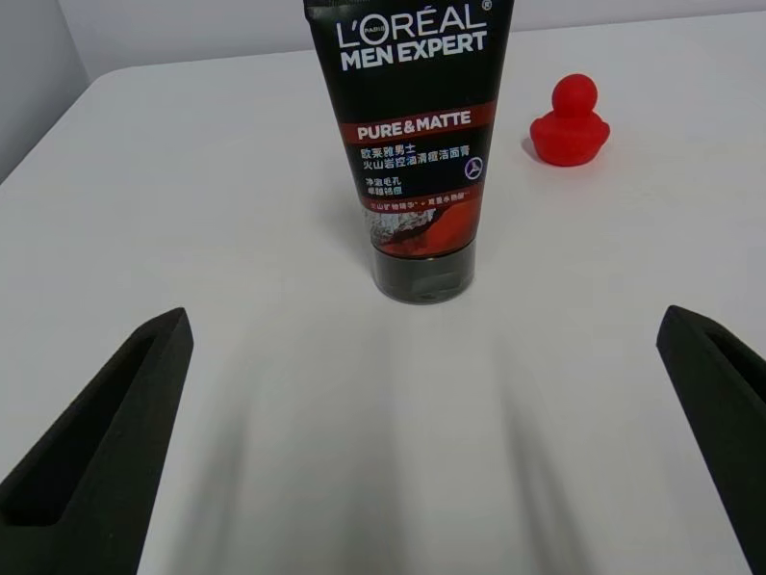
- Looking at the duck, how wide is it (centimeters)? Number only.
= 3.7
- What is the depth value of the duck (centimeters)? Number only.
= 35.9
